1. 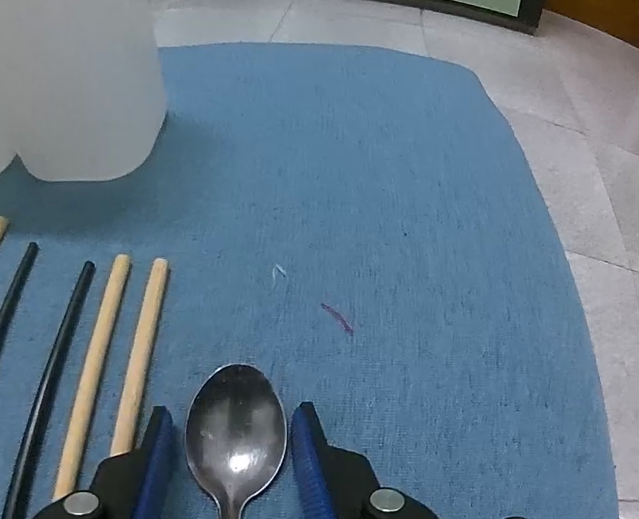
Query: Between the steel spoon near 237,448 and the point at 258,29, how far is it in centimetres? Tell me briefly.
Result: It's about 151.8 cm.
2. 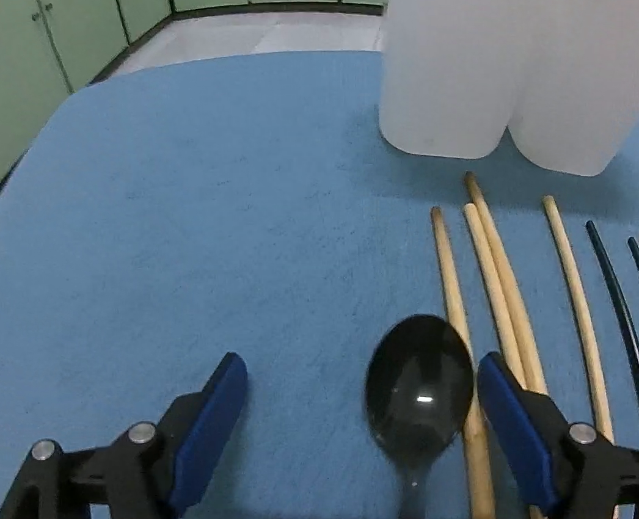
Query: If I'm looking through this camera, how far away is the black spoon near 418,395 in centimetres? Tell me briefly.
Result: The depth is 9.8 cm.
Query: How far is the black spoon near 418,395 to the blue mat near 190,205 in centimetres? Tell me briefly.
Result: They're about 12.4 cm apart.
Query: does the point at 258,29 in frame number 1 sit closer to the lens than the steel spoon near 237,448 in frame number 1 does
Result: No
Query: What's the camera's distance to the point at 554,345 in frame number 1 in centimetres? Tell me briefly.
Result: Approximately 14.4 cm.
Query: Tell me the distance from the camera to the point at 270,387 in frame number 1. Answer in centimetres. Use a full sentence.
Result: The point at 270,387 in frame number 1 sits about 12.2 cm away.
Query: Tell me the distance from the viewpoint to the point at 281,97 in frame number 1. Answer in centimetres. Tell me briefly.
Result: Approximately 22.0 cm.
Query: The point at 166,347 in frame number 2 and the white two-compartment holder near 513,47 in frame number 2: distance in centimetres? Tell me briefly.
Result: Looks like 17.6 cm.
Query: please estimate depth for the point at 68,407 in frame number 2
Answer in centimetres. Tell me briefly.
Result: Roughly 11.2 cm.
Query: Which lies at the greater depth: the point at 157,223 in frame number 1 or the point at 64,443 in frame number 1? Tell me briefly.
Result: That would be the point at 157,223 in frame number 1.
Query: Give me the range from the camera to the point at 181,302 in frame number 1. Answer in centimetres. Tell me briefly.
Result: Estimated at 14.4 cm.
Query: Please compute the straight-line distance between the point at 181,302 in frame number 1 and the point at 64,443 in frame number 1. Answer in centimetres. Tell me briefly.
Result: They're about 6.1 cm apart.
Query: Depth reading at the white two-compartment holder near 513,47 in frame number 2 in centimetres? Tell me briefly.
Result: I'd say 11.8 cm.
